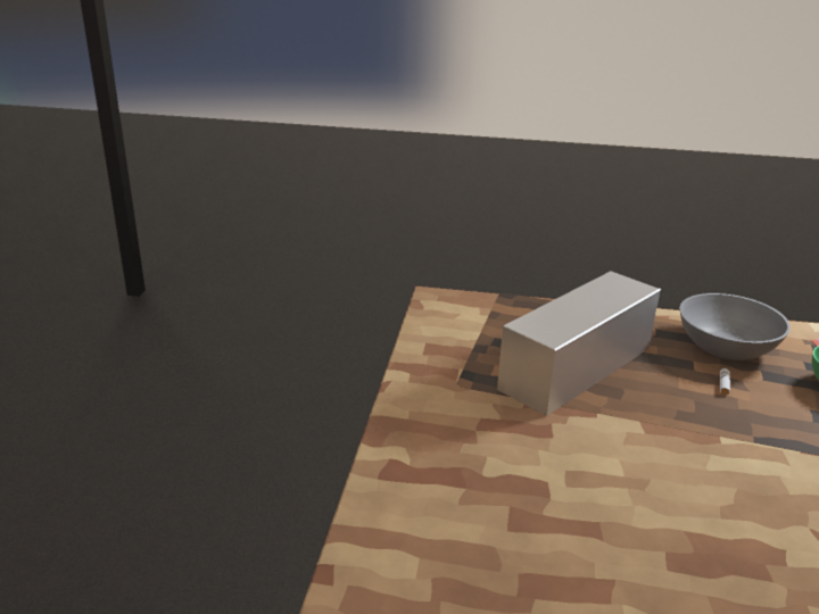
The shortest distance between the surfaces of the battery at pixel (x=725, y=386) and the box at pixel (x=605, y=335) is 0.089 m.
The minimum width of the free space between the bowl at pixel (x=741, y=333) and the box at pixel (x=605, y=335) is 0.036 m.
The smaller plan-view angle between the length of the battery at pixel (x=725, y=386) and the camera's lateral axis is 70 degrees.
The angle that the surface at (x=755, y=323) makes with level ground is 55 degrees.
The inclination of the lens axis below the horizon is 27 degrees.
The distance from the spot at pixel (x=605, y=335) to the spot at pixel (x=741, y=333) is 0.242 m.
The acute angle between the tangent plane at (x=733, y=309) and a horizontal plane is 63 degrees.
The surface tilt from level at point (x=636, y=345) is 90 degrees.
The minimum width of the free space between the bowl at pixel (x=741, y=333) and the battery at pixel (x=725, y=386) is 0.020 m.
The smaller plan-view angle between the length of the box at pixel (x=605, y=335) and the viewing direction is 45 degrees.
